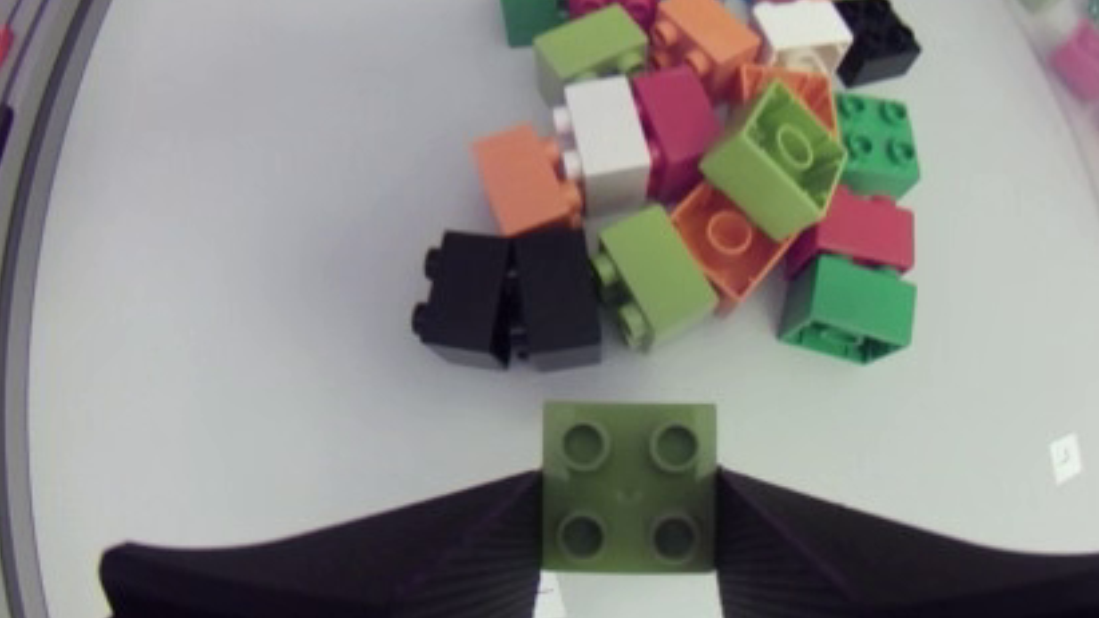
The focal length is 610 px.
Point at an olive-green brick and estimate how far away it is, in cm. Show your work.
Pixel: (629, 490)
Edges: (627, 574), (631, 406)
Apparent size = sqrt((631 - 627)**2 + (574 - 406)**2) = 168 px
Actual size ~ 2.9 cm
Distance = focal length * actual size / apparent size = 610 * 2.9 / 168 = 10.5 cm
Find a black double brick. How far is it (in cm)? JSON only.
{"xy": [506, 298], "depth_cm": 16.1}
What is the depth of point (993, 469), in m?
0.183
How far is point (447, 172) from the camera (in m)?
0.195
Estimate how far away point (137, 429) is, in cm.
16.6
